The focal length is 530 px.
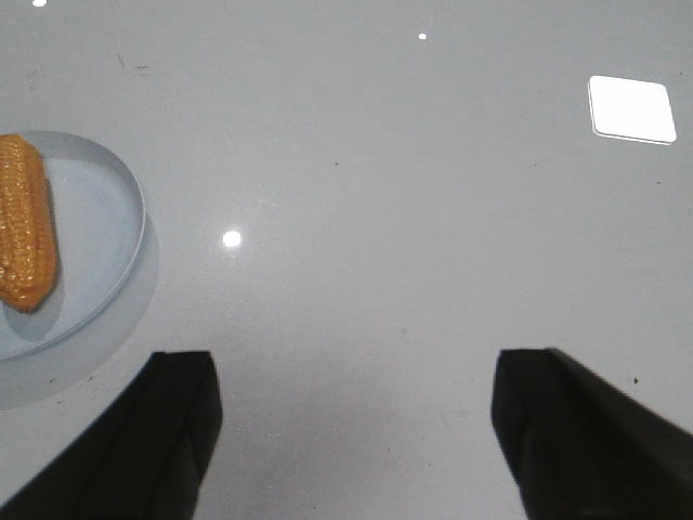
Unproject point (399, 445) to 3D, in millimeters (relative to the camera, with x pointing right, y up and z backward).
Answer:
(34, -118, -320)

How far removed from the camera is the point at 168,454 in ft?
0.265

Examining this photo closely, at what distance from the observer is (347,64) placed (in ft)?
1.608

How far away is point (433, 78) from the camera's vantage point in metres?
0.486

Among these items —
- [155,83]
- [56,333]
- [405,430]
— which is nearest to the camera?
[405,430]

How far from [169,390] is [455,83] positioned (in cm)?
44.4

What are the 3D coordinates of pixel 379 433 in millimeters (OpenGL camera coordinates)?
(22, -113, -324)

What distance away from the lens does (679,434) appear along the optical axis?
0.256ft

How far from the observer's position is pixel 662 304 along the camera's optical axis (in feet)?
1.239

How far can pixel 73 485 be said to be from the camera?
0.074m

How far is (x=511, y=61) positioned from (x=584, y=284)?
0.234 m

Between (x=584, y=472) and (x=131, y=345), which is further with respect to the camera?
(x=131, y=345)

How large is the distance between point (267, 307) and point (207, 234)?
7.5 centimetres

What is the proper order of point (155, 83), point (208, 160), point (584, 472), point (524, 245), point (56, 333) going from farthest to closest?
1. point (155, 83)
2. point (208, 160)
3. point (524, 245)
4. point (56, 333)
5. point (584, 472)

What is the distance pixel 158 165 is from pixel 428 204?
21.3 cm

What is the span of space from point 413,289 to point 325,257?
67 mm

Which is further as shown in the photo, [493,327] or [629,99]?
[629,99]

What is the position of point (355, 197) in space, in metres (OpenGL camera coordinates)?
(0.010, 0.039, -0.413)

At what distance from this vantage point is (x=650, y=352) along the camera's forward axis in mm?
358

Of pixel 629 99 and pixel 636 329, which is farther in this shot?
pixel 629 99

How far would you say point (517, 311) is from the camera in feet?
1.211

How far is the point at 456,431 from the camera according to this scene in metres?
0.326

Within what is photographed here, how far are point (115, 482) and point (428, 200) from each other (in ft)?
1.181
